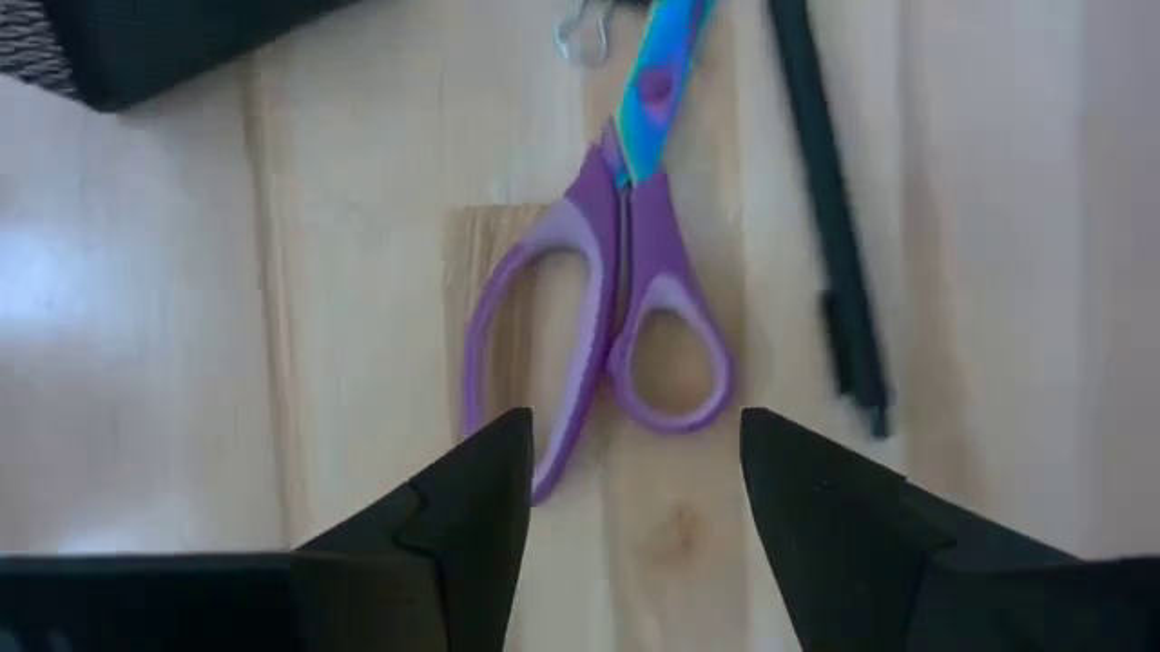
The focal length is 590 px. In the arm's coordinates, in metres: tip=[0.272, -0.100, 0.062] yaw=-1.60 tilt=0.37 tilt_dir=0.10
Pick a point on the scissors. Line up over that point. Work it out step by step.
Scissors: pixel (618, 191)
Where the gripper would land: (632, 402)
Offset right in the picture: about -0.004 m
Offset up in the picture: about 0.059 m
Picture right, in the arm's axes = (cos(yaw), sin(yaw)) = (cos(-1.60), sin(-1.60)) = (-0.029, -1.000)
Picture up, in the arm's axes = (-sin(yaw), cos(yaw)) = (1.000, -0.029)
Move = offset right * picture right + offset up * picture up = -0.004 * (-0.029, -1.000) + 0.059 * (1.000, -0.029) = (0.059, 0.002) m
New position = tip + move = (0.272, -0.100) + (0.059, 0.002) = (0.331, -0.098) m
Length of the move = sqrt(0.059^2 + 0.002^2) = 0.059 m
Lined up before the move (within 0.02 m)? 0.059 >= 0.02, so no
